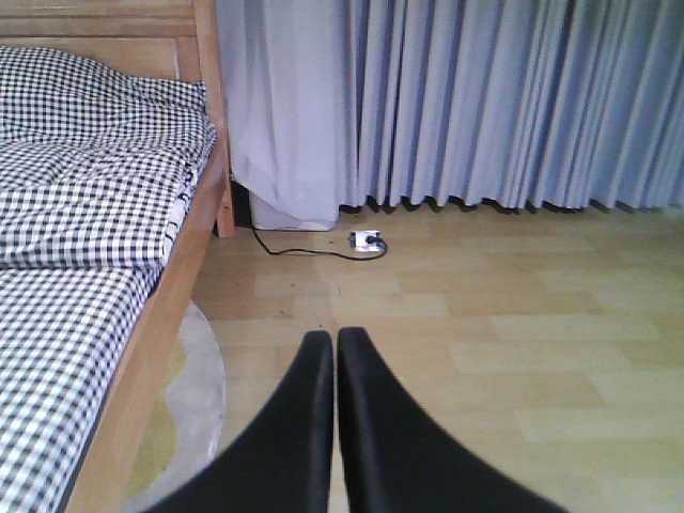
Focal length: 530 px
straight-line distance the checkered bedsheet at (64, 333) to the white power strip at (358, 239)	1323mm
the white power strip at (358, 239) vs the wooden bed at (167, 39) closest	the wooden bed
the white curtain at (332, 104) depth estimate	1888mm
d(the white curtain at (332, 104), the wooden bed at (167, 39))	584mm
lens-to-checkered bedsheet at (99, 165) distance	1176mm
